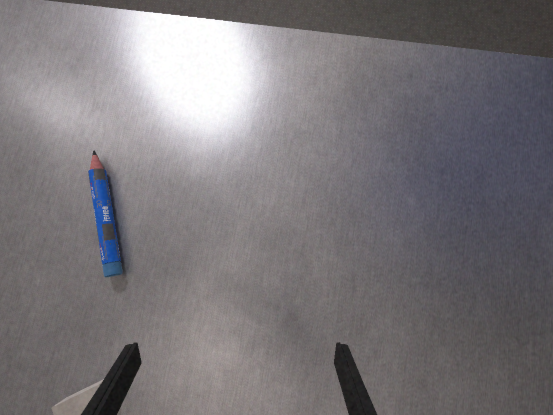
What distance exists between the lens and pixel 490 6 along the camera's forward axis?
990mm

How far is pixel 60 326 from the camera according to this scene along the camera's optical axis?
0.218 metres

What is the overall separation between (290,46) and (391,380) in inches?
11.71

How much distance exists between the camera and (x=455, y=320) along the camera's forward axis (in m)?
0.219

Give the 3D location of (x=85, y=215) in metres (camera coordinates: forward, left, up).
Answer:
(0.234, 0.170, -0.007)

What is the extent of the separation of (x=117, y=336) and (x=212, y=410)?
0.320 ft

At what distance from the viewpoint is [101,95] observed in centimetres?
25.3

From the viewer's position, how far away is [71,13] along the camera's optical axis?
0.269 metres

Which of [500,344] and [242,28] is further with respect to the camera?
[242,28]

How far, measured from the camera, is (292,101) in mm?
251

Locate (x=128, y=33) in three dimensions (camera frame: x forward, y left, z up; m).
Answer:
(0.264, 0.145, 0.168)

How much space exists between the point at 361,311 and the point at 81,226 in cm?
25.0

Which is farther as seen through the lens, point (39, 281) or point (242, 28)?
point (242, 28)

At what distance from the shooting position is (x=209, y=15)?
3.261 feet

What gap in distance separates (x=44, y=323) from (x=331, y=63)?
1.112 ft

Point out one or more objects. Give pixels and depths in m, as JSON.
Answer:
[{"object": "marker", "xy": [104, 219], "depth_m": 0.220}, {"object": "block", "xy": [73, 407], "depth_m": 0.193}]

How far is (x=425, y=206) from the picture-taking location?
9.23 inches
